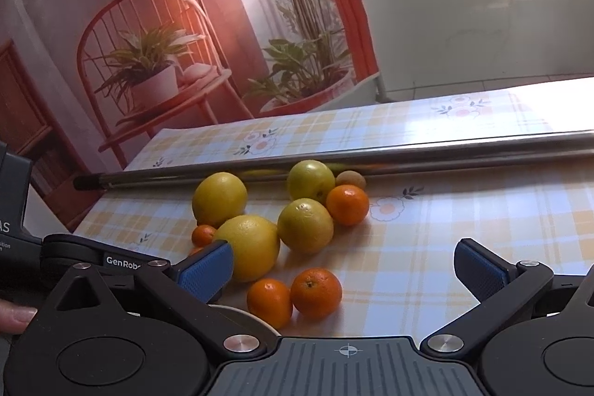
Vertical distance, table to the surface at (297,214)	1.6 inches.
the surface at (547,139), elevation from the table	1.1 inches.
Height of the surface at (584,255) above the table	0.0 inches.
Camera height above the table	8.8 inches.
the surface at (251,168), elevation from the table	0.9 inches.
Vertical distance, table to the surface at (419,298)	0.0 inches.
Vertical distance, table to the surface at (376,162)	0.8 inches.
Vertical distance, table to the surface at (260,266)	0.9 inches.
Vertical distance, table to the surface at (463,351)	6.4 inches.
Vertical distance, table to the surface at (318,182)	1.3 inches.
